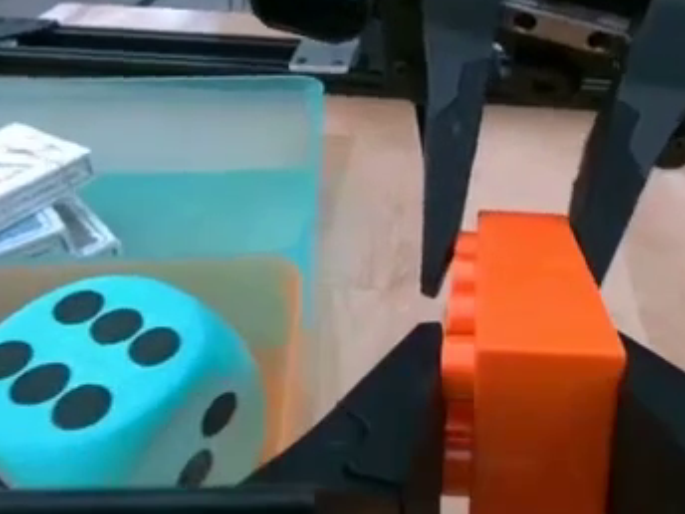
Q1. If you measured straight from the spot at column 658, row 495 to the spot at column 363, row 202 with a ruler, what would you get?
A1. 37.3cm

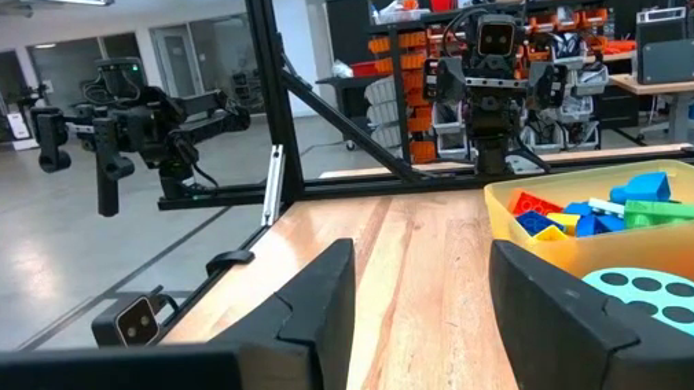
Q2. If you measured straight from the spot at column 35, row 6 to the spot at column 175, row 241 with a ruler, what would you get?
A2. 396.3cm

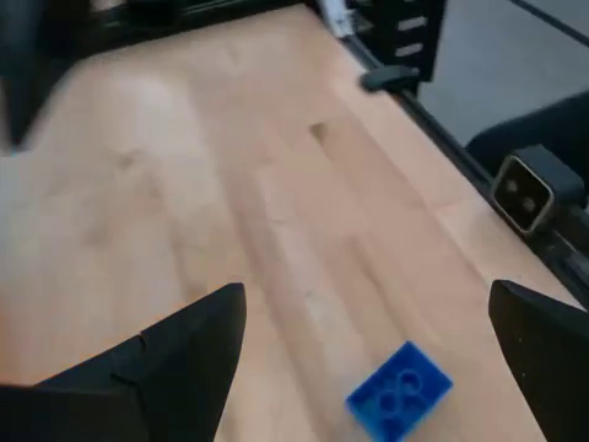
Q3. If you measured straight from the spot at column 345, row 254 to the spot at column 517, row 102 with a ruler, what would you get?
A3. 151.1cm

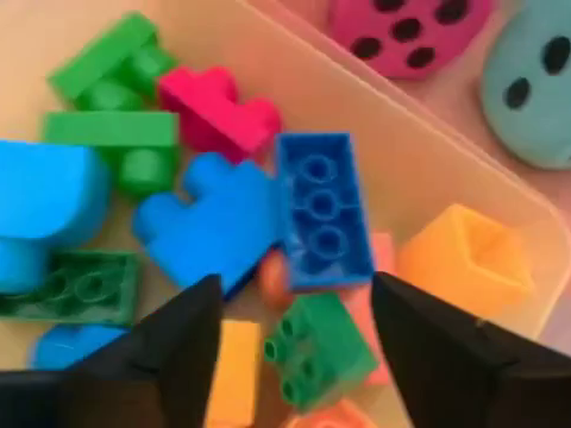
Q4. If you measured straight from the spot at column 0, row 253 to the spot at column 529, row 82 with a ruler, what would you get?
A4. 26.4cm

